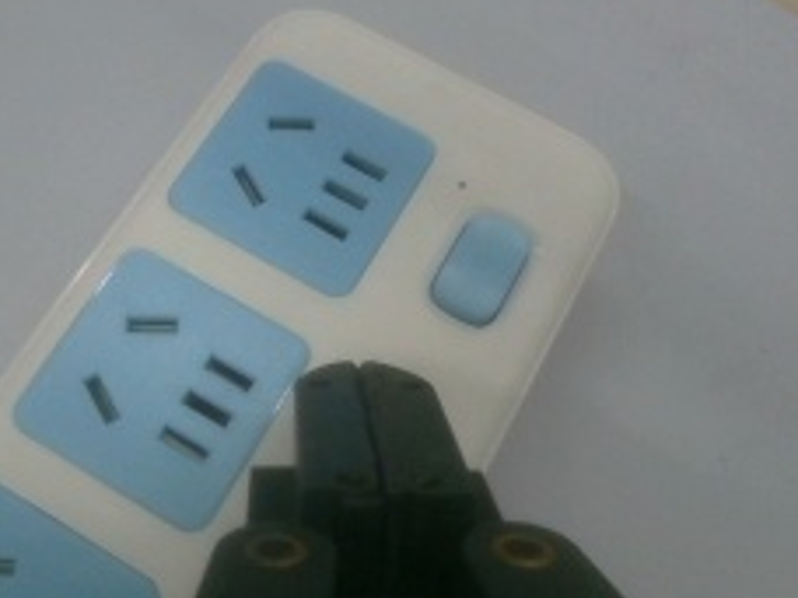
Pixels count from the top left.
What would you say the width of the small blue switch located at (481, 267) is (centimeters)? about 1.2 centimeters
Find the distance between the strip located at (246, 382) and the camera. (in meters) about 0.118 meters
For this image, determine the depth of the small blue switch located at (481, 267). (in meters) about 0.124 meters
